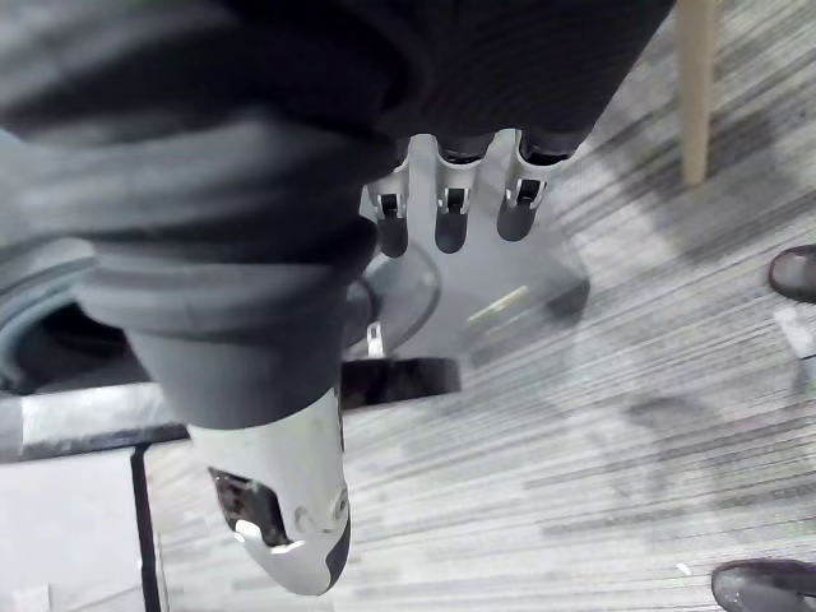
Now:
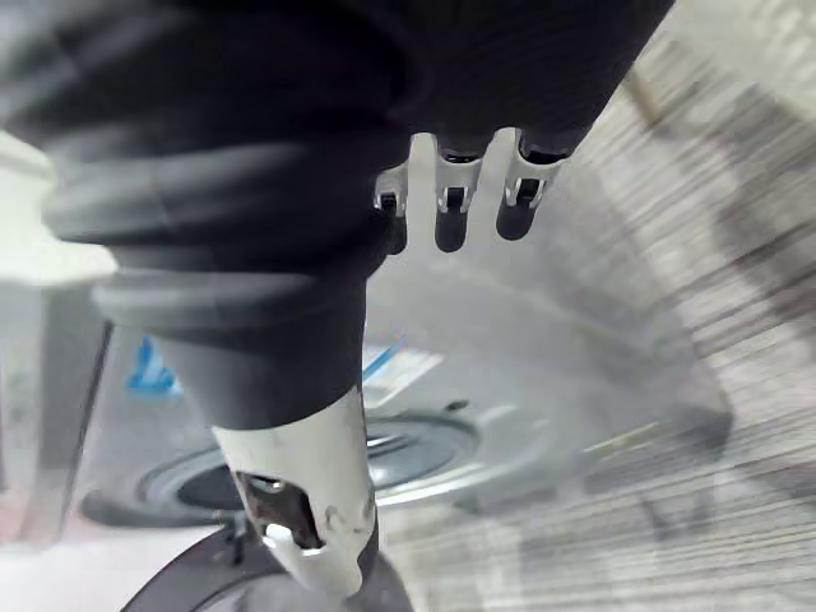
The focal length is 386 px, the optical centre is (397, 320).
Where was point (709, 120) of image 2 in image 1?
hidden
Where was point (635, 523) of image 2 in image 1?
[508, 384]
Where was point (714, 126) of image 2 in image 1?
hidden
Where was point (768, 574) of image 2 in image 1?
[612, 407]
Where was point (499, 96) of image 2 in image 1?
on the gripper
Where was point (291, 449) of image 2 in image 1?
on the gripper
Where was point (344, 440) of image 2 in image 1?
on the gripper
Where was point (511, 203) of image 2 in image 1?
on the gripper
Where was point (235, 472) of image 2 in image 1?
on the gripper
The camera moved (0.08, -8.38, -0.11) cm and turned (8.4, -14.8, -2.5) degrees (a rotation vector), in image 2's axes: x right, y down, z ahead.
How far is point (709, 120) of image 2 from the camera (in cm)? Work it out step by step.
Same point in image 1: hidden, so can't triangulate
Depth by eye ≈ 55.6 cm
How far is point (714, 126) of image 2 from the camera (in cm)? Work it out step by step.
Same point in image 1: hidden, so can't triangulate
Depth by eye ≈ 55.0 cm
